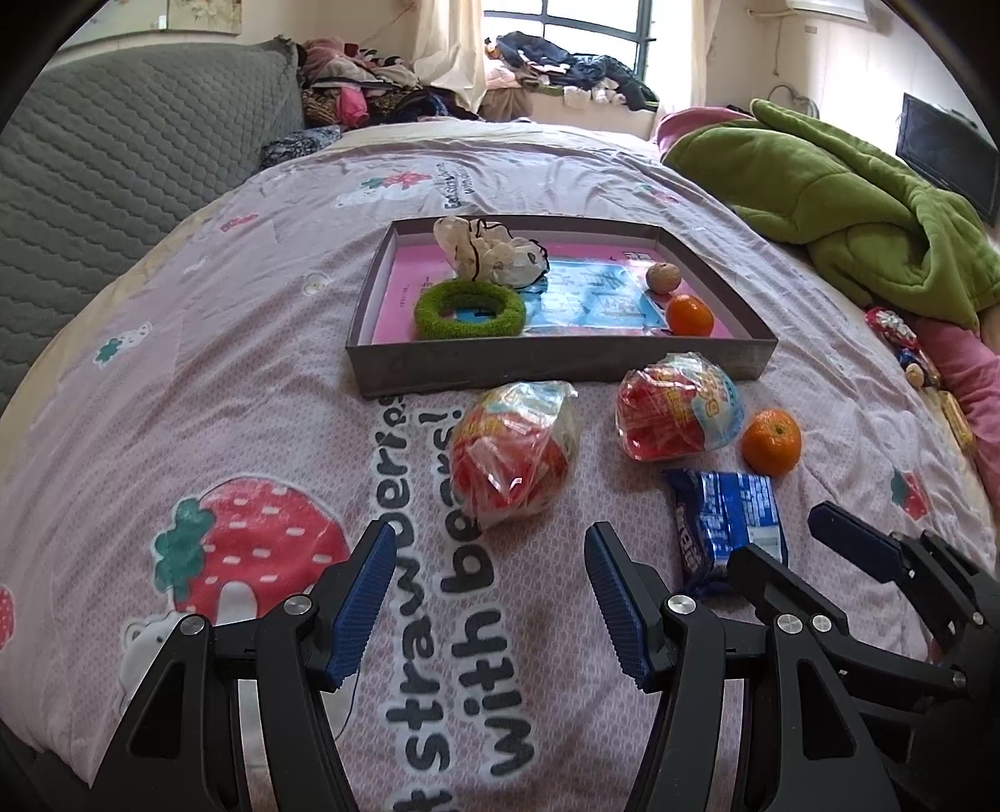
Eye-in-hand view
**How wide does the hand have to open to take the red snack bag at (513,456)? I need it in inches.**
2.1 inches

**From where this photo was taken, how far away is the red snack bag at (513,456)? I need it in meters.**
0.136 meters

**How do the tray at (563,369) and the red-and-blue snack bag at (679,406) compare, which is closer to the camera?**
the red-and-blue snack bag

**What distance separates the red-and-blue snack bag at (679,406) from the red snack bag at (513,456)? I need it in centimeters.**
8.4 centimeters

